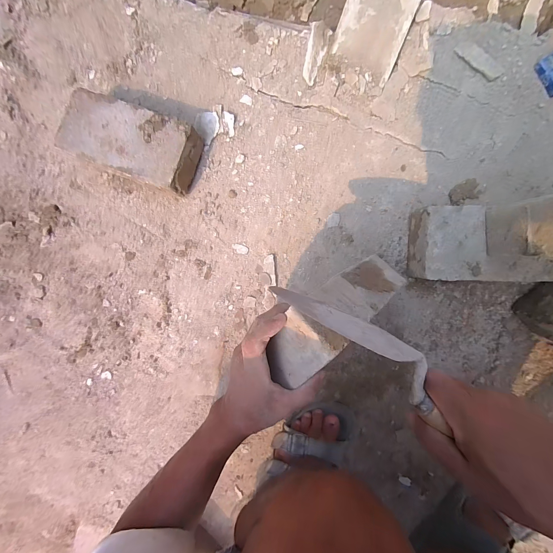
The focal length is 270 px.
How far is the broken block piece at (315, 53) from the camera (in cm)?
43.9
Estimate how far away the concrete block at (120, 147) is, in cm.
43.8
